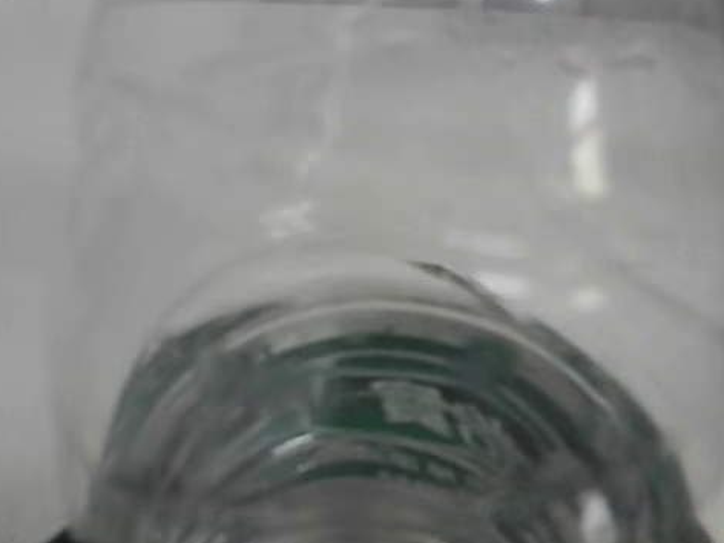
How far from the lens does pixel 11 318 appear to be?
0.242 metres

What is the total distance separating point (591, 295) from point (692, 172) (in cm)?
13.2

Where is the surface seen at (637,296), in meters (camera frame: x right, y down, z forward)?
(0.100, 0.009, 0.277)

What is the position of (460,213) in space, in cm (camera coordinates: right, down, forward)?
(4.3, -2.5, 32.6)

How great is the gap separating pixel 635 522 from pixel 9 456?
0.160m

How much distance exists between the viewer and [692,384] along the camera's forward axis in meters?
0.234

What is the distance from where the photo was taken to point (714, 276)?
288 mm

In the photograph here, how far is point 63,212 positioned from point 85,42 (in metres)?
0.247

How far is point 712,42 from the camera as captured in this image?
54.6 centimetres

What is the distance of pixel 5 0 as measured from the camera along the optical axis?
59.9cm

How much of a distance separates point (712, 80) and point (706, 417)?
1.076ft

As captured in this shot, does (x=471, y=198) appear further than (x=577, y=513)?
Yes

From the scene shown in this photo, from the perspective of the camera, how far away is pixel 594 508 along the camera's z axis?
0.095 m

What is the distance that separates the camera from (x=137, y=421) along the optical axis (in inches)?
7.92

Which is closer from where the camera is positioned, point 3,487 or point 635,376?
point 3,487

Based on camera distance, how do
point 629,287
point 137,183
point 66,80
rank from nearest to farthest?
point 629,287
point 137,183
point 66,80

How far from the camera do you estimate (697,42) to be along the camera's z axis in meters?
0.545
